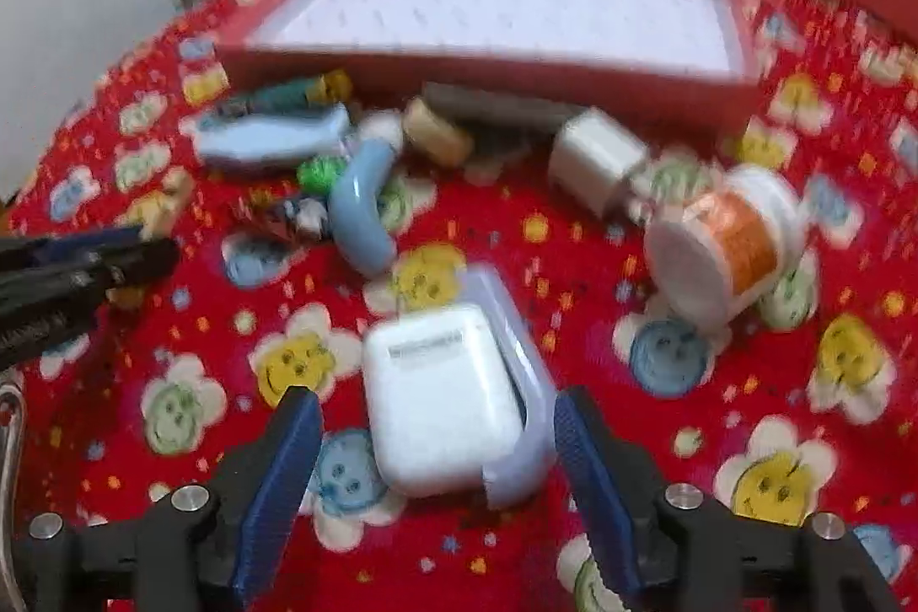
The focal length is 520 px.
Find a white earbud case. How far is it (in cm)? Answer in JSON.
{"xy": [440, 400], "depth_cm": 13.9}
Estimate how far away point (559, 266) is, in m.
0.181
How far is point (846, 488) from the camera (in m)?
0.112
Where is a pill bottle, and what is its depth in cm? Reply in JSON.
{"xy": [727, 245], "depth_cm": 13.3}
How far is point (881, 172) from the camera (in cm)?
17.7
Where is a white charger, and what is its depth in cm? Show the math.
Position in the image: (597, 156)
Edge pixels: (558, 131), (629, 186)
Apparent size = sqrt((629 - 558)^2 + (186 - 131)^2) = 90 px
Physical size: about 3.3 cm
Depth = focal length * physical size / apparent size = 520 * 3.3 / 90 = 19.1 cm
